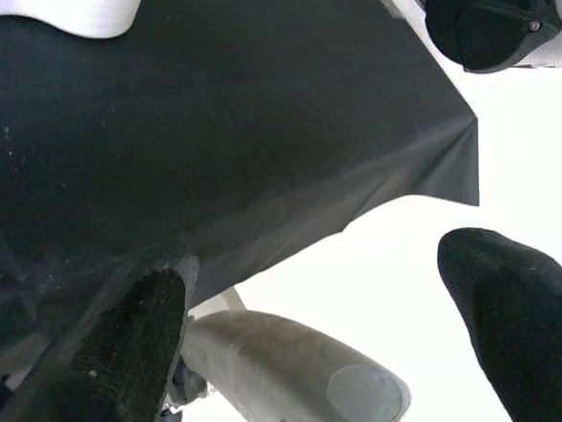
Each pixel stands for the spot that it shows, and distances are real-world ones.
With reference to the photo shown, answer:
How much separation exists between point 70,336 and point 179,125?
0.789ft

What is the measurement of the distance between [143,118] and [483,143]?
24.24 inches

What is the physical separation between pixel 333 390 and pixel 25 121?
286 millimetres

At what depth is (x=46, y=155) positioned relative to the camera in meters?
0.23

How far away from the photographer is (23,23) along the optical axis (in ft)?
0.79

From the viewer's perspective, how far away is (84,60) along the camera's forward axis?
25.6cm

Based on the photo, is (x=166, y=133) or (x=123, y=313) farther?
(x=166, y=133)

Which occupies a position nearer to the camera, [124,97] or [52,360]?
[52,360]

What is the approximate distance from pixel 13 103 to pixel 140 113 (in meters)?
0.07

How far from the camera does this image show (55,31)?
25.2 cm

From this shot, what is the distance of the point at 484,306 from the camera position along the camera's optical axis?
0.08 meters

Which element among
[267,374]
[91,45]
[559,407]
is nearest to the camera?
[559,407]

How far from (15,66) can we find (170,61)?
0.10 m

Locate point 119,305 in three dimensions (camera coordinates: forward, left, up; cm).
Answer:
(7.1, 2.9, -1.7)

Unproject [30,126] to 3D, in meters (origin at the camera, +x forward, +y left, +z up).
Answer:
(0.226, 0.143, 0.048)

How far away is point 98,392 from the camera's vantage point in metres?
0.06

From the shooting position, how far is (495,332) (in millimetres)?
75

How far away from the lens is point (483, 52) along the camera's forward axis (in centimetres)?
19.7

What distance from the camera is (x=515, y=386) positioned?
0.227 feet

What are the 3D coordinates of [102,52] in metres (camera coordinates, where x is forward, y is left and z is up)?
(0.267, 0.121, 0.108)

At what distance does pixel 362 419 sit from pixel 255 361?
0.387 feet

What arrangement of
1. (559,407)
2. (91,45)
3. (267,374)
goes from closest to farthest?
(559,407) → (91,45) → (267,374)

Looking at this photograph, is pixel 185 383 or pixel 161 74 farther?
pixel 185 383
